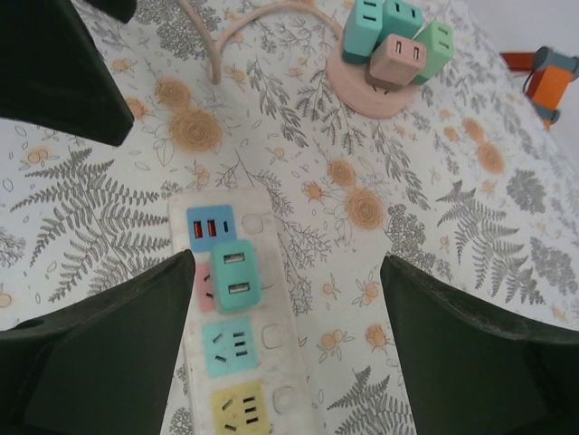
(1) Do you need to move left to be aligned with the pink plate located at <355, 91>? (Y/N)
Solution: N
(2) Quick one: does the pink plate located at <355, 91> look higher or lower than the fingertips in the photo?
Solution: In the photo, the pink plate located at <355, 91> appears higher than the fingertips.
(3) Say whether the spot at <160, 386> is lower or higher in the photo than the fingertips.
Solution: The spot at <160, 386> is lower in the photo.
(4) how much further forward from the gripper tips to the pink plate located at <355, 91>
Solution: About 248 mm along the axis.
